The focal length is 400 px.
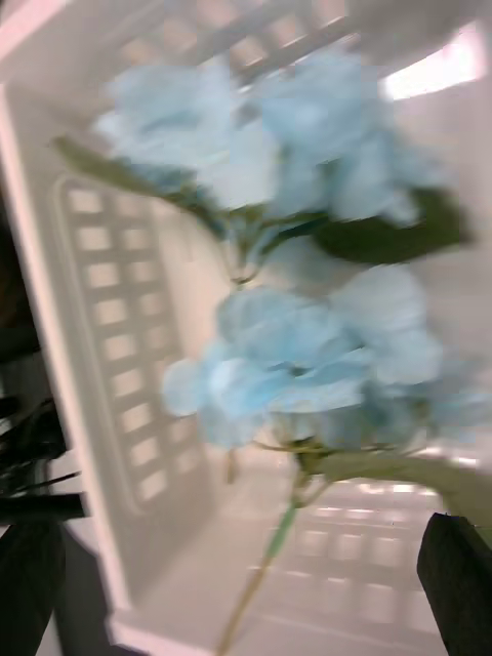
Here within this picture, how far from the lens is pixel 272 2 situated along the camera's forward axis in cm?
20.7

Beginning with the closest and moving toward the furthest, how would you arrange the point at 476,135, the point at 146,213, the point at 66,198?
1. the point at 476,135
2. the point at 66,198
3. the point at 146,213

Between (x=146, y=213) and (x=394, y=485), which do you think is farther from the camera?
(x=146, y=213)

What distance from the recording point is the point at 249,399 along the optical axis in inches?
7.20

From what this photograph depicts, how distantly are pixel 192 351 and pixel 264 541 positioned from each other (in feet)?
0.495

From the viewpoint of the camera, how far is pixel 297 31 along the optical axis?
22.7cm

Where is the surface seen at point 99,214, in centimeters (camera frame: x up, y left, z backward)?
(7.8, 9.9, -27.6)

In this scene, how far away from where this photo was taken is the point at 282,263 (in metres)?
0.270

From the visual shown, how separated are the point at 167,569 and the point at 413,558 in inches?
6.42

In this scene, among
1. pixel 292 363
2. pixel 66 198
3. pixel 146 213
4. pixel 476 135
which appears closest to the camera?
pixel 292 363

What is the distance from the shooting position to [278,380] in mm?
182

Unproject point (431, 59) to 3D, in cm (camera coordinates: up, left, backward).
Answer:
(15.2, -10.6, -22.4)

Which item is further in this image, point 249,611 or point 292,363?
point 249,611

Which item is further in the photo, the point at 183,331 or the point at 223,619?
the point at 183,331

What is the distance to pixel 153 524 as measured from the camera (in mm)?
283

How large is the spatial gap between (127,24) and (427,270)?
0.697 feet

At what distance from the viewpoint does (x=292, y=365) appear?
0.599 ft

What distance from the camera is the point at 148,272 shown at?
0.308m

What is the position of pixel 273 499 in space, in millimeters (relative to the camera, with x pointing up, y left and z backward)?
(-134, -23, -312)

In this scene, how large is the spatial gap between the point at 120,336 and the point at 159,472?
103 mm

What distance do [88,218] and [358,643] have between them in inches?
11.39

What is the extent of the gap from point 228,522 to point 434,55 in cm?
34.4

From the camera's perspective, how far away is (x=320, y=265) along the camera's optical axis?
259 millimetres
